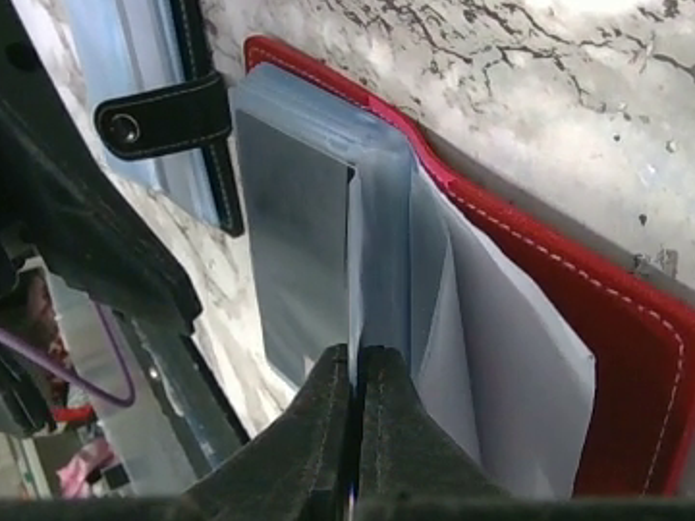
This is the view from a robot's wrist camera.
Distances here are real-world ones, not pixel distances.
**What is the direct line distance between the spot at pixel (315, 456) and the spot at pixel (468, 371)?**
2.8 in

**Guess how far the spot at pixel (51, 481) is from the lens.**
91.3 in

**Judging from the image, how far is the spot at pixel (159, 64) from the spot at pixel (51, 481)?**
91.1 in

